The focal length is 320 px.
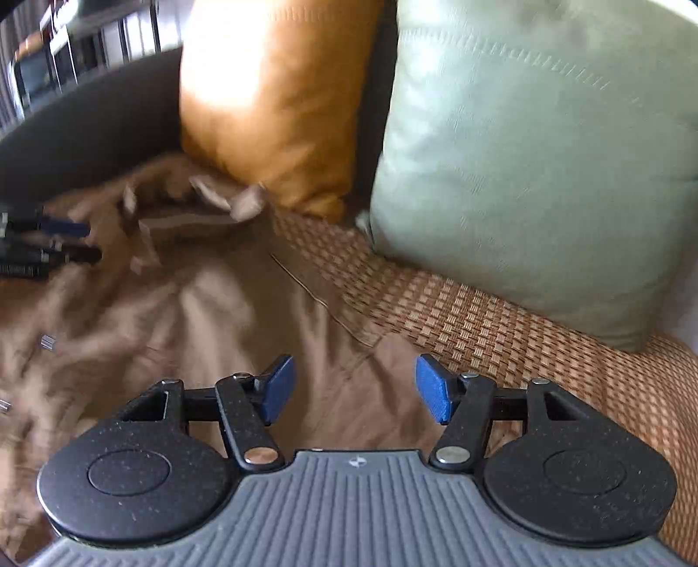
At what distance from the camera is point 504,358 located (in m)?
0.286

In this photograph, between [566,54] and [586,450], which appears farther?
[566,54]

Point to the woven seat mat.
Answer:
(501, 322)

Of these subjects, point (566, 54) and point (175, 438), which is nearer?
point (175, 438)

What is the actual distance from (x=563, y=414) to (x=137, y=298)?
333mm

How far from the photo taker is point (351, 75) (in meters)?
0.302

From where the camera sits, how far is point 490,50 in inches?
7.71

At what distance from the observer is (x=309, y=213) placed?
401 millimetres

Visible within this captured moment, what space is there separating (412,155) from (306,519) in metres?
0.312

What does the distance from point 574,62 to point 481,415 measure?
0.266 metres

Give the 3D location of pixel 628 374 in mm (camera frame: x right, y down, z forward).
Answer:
(309, 87, 266)

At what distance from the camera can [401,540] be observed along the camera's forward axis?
39mm

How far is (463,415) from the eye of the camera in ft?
0.244

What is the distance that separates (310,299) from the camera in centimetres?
28.9

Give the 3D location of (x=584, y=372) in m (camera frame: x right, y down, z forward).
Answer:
(0.234, 0.077, 0.269)

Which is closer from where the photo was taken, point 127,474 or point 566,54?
point 127,474

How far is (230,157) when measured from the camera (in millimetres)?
416

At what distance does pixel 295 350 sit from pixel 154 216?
269 millimetres
